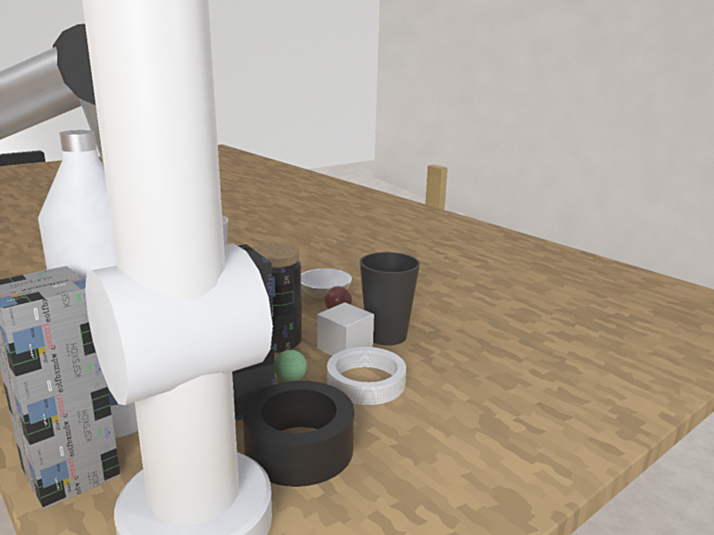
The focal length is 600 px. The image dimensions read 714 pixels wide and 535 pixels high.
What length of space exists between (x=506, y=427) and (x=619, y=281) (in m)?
0.539

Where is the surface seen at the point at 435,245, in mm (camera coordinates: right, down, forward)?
(161, -45, 1249)

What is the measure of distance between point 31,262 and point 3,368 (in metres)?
0.651

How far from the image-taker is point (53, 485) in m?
0.537

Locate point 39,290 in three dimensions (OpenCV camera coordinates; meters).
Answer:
(-0.264, 0.019, 0.503)

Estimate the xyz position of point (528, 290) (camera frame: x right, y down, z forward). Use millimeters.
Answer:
(295, 39, 1036)

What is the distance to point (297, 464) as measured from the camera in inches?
22.17

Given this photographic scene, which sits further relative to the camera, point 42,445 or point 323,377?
point 323,377

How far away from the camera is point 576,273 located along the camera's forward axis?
1117mm

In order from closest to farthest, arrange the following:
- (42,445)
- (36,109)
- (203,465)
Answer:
(203,465)
(42,445)
(36,109)

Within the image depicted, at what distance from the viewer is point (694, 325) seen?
922mm

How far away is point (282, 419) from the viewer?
25.54 inches

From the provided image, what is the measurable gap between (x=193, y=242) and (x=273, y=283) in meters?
0.371

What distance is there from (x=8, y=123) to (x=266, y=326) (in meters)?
0.423

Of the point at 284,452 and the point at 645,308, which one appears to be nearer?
the point at 284,452

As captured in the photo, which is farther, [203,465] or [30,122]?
[30,122]

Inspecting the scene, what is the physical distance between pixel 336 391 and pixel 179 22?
403 mm

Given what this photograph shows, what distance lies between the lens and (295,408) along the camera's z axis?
650 millimetres

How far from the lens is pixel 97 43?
1.176ft

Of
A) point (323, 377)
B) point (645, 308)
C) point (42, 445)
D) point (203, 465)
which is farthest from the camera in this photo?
point (645, 308)

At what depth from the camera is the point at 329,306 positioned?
2.999 ft

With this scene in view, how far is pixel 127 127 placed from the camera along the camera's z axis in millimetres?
369

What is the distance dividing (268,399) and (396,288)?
0.251 m
